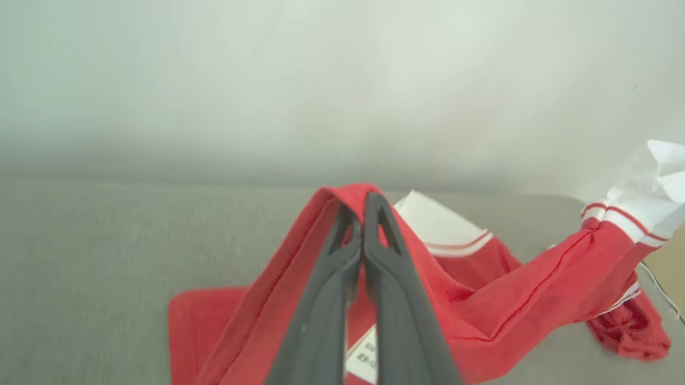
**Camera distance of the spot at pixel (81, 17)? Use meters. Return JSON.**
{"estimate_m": 0.282}

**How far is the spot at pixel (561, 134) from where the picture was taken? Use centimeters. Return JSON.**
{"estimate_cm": 54.0}

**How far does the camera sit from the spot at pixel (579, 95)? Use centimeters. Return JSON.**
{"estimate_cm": 47.4}

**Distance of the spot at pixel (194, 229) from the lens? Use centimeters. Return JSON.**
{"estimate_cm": 32.9}

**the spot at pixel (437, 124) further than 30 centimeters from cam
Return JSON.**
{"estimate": true}

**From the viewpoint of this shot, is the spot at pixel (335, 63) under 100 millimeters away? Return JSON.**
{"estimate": false}

